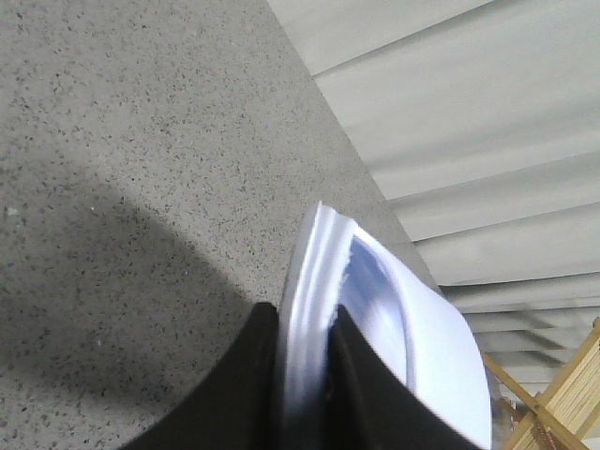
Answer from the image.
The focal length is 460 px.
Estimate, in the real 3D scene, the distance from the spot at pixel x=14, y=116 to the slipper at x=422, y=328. 209 mm.
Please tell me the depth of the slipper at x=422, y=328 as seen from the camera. 130 mm.
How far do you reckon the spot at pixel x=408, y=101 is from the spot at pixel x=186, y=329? 396 mm.
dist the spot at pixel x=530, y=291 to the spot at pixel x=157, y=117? 841 mm.
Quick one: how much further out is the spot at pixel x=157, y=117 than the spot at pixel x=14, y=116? 85 mm.
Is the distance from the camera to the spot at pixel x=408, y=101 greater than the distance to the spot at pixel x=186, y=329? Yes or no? Yes.
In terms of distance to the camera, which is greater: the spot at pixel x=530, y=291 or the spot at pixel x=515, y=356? The spot at pixel x=515, y=356.
